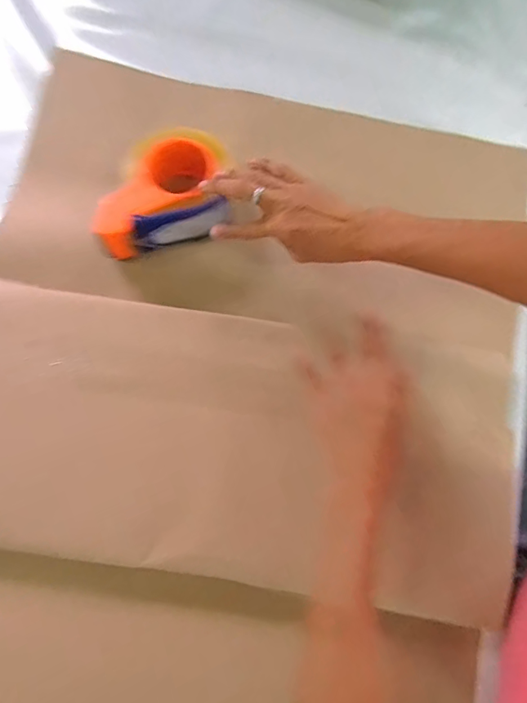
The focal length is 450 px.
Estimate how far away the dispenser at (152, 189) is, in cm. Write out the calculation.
Opposite edges: (96, 208), (229, 207)
Physical size ≈ 14.8 cm
Size in pixels = √((229 - 96)² + (208 - 207)²) = 133 px
Distance from the camera = focal length · physical size / size in pixels = 450 · 14.8 / 133 = 50.1 cm
